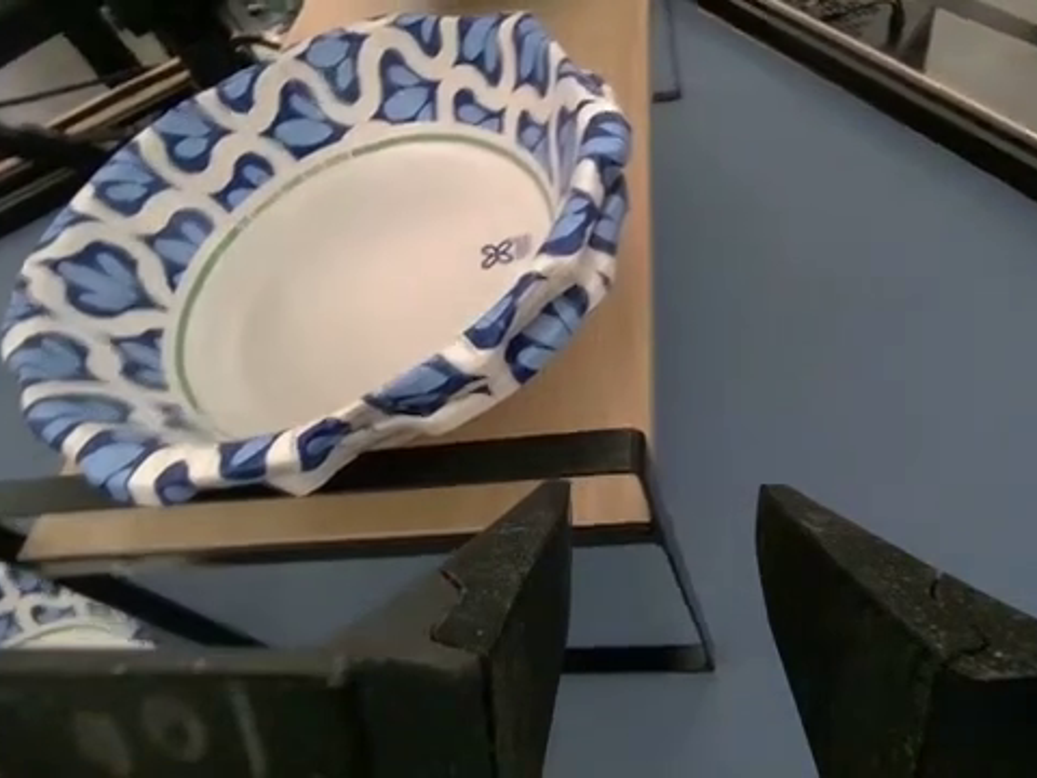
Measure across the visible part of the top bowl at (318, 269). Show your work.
Real span ≈ 15.3 cm
Edge pixels: (22, 400), (624, 121)
Span in pixels = √((624 − 22)² + (400 − 121)²) = 664 px
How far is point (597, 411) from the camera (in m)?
0.179
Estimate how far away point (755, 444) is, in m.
0.358
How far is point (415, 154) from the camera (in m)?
0.219
